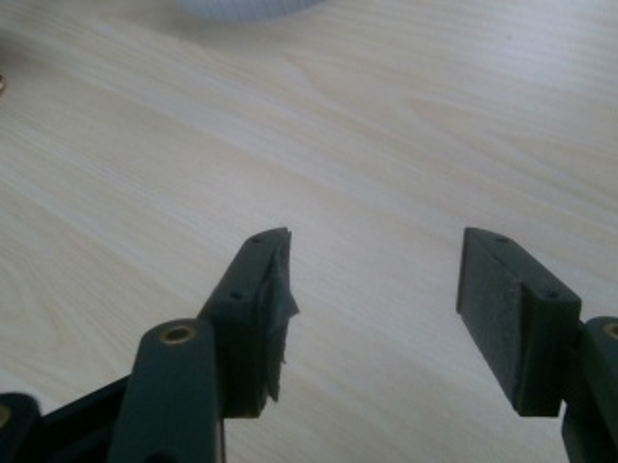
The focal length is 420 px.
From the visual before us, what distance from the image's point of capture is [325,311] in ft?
0.586

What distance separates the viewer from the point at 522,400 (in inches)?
2.92

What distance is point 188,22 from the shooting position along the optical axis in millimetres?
288

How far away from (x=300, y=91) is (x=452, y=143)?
9.1 centimetres

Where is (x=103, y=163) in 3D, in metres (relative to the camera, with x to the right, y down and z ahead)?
(-0.115, -0.039, 0.244)

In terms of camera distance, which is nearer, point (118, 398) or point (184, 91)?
point (118, 398)

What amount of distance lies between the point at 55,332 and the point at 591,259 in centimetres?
23.9

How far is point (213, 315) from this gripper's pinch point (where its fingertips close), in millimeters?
52

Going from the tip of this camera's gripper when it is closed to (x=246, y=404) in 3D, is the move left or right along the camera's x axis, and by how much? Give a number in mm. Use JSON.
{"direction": "left", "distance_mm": 28}

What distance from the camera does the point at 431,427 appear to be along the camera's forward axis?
0.151 m

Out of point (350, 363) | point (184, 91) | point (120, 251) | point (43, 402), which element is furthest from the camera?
point (184, 91)

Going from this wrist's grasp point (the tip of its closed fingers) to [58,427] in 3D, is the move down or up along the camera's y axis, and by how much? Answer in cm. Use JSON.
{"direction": "down", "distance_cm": 2.1}

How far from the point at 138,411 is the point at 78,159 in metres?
0.234

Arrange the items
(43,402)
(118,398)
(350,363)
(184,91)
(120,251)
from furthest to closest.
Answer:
(184,91), (120,251), (43,402), (350,363), (118,398)

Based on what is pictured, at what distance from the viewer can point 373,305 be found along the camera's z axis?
175 mm

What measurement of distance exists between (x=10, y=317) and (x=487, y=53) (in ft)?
0.914

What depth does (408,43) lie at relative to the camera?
0.239 m

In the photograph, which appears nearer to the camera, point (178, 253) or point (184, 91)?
point (178, 253)

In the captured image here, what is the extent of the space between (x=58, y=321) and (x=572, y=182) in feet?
0.803

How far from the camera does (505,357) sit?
0.079 m

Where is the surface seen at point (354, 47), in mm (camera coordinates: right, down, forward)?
(27, -109, 246)

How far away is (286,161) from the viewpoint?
218 millimetres

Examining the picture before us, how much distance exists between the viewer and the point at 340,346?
0.561ft

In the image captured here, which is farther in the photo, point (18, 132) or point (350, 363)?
point (18, 132)

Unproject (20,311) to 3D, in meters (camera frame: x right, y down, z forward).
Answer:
(-0.138, 0.039, 0.210)

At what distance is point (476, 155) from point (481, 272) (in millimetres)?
123

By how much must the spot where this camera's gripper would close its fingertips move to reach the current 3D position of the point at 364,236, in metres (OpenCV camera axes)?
(0.009, -0.004, 0.079)
